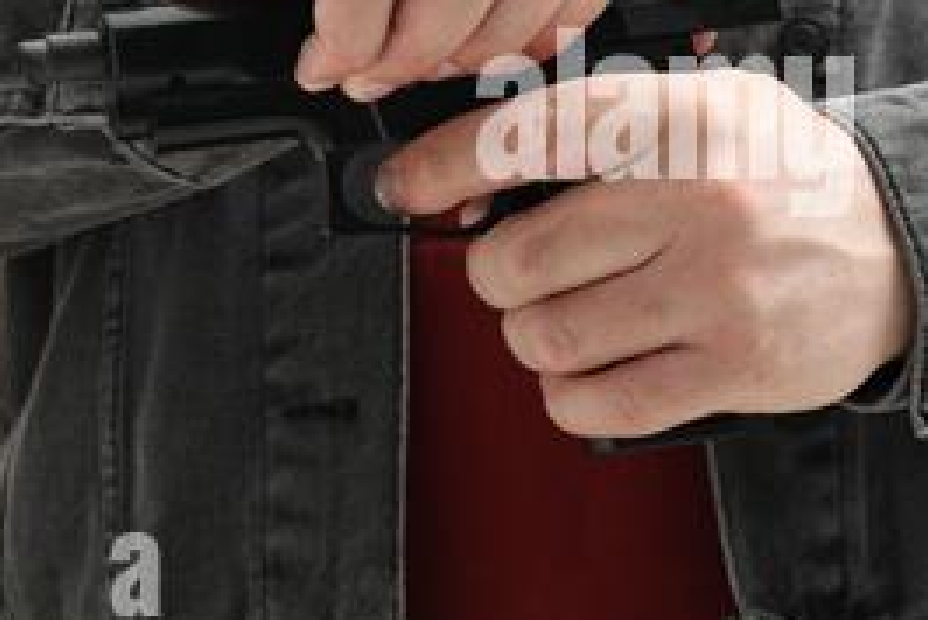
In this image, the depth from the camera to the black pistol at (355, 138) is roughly 777 mm.
